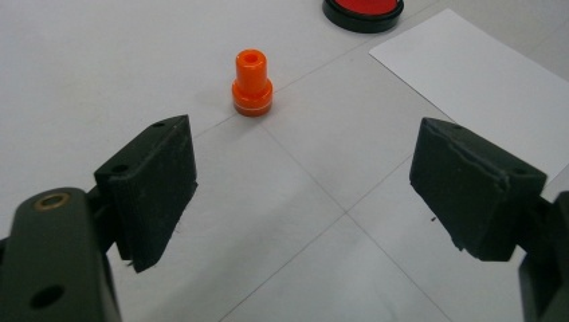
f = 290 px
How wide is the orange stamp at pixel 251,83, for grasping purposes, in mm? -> 24 millimeters
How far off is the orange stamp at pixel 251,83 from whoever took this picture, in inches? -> 6.7 inches
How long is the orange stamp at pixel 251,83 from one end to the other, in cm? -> 4.0 centimeters
